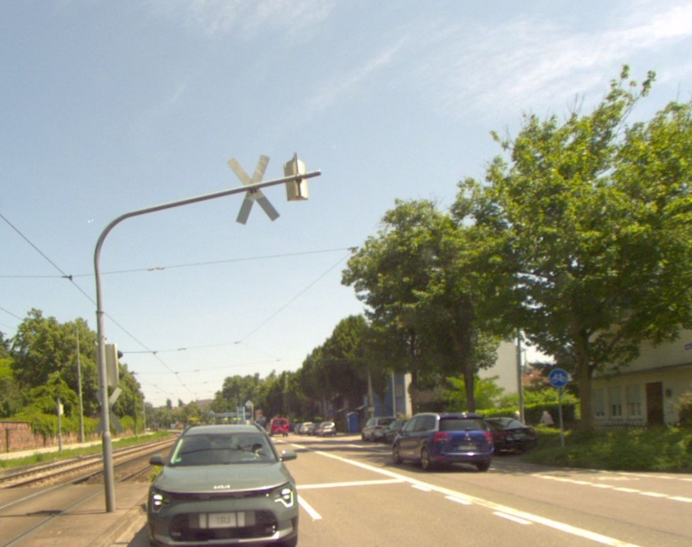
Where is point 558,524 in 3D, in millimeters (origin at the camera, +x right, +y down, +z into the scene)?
(3063, 3605, 8210)

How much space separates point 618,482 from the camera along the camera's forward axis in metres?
13.8

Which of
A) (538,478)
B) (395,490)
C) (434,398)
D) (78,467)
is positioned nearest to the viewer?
(395,490)

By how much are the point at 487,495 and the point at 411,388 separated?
36624mm

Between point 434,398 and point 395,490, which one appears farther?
point 434,398

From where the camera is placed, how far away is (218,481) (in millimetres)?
6447

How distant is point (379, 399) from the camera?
61.9 m

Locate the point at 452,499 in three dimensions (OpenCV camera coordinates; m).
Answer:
(2.06, 4.34, 10.92)

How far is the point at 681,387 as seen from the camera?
88.6 feet

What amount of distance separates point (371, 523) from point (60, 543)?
15.5 ft

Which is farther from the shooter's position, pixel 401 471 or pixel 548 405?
pixel 548 405

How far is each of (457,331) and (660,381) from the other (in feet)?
31.0

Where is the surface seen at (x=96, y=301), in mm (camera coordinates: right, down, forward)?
(-4286, 455, 9737)

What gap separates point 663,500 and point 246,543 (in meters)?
8.29

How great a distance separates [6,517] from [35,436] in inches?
1364

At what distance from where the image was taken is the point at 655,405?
28630mm

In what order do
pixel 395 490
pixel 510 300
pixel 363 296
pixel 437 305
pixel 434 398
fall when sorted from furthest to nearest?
pixel 434 398 → pixel 363 296 → pixel 437 305 → pixel 510 300 → pixel 395 490

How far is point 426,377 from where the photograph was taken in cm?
4699

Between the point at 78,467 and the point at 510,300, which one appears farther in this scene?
the point at 78,467

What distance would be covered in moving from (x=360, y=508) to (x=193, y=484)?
15.1 ft

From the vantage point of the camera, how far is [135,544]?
294 inches

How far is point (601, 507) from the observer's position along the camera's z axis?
32.5 ft

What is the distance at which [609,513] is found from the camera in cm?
914
